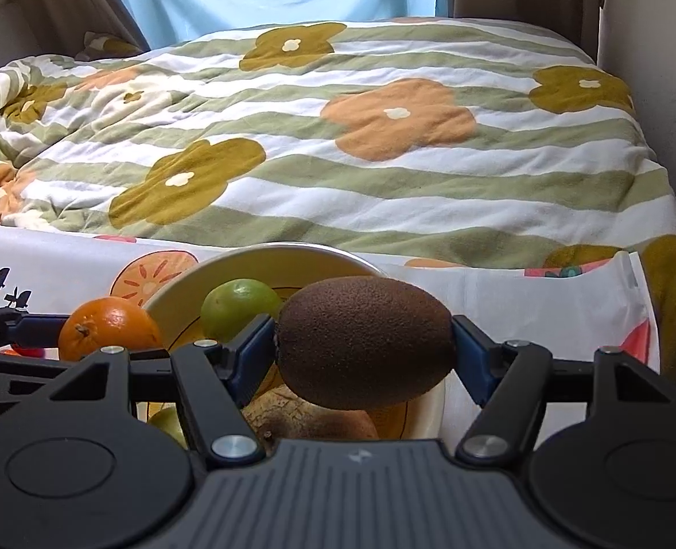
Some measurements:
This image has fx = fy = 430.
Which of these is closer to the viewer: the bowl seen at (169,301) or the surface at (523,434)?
The surface at (523,434).
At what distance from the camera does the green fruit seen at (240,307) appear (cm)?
23.7 cm.
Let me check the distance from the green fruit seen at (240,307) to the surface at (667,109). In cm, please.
100.5 cm.
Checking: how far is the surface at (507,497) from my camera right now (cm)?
4.9 cm.
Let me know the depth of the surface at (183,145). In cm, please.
81.7 cm.
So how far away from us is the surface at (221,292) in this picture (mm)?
245 mm.
